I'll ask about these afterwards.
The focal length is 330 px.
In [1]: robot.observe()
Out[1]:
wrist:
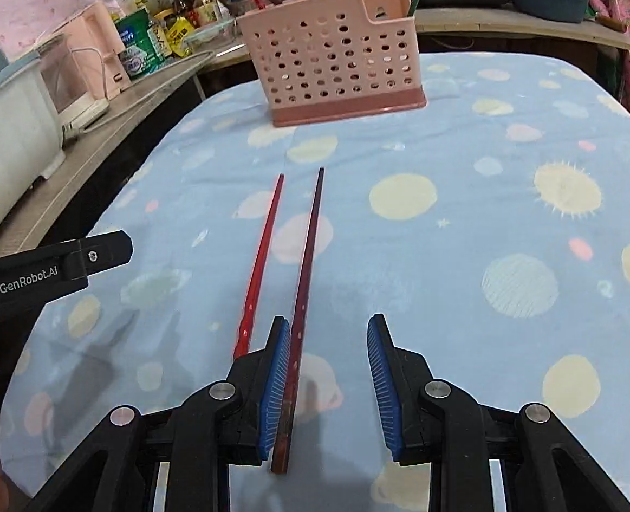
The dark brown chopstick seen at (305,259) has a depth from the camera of 0.230m.
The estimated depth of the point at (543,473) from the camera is 0.044m.
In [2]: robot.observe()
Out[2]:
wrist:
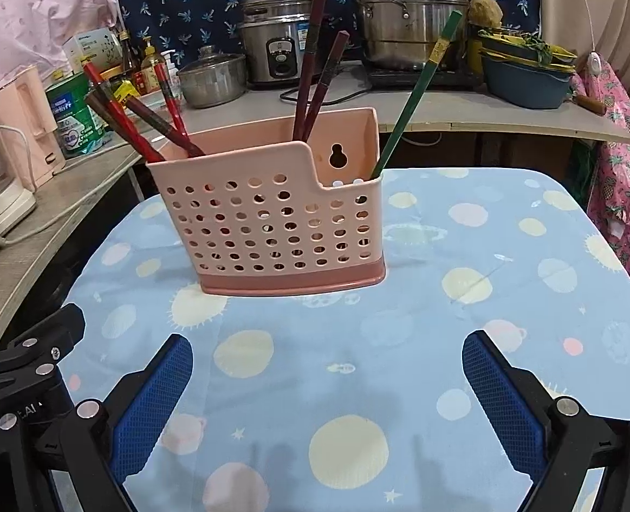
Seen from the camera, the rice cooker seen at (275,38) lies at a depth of 0.685m.
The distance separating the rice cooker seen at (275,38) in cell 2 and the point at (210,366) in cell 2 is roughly 0.749m.
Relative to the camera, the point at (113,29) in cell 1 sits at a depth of 0.513m.
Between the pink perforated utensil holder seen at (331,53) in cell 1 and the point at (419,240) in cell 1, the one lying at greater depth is the pink perforated utensil holder seen at (331,53) in cell 1.
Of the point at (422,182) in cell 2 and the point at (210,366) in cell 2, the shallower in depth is the point at (210,366) in cell 2.
